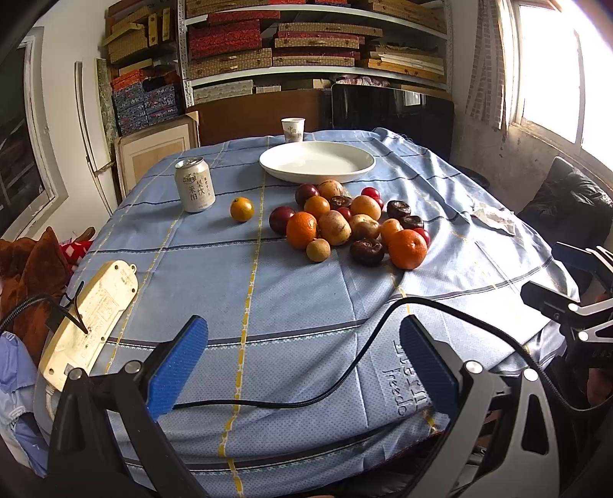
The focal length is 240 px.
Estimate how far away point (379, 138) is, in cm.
74.6
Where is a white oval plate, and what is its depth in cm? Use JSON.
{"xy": [313, 163], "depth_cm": 53.5}
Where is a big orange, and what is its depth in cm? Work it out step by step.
Position in the image: (301, 230)
Edge pixels: (301, 211), (301, 249)
Apparent size = 249 - 211 = 38 px
Actual size ~ 4.7 cm
Distance = focal length * actual size / apparent size = 240 * 4.7 / 38 = 29.7 cm
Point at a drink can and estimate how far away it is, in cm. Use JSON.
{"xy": [192, 175], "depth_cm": 34.5}
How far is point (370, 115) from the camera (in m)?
1.284
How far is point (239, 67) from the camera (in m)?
1.077
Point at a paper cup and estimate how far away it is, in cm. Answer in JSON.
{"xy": [292, 125], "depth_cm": 63.1}
